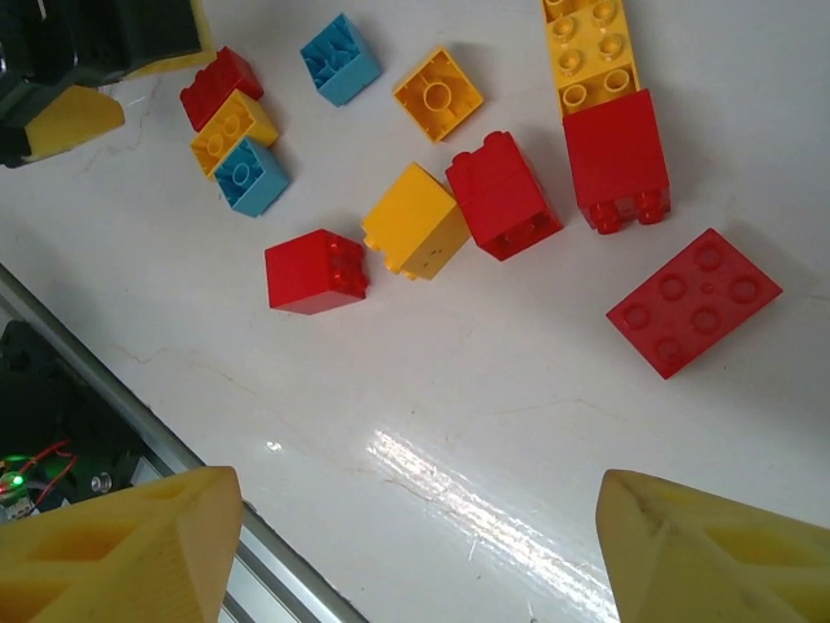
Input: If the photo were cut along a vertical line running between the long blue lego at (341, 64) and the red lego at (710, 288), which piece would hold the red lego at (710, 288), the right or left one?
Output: right
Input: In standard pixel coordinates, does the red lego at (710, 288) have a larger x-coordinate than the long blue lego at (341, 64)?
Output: yes
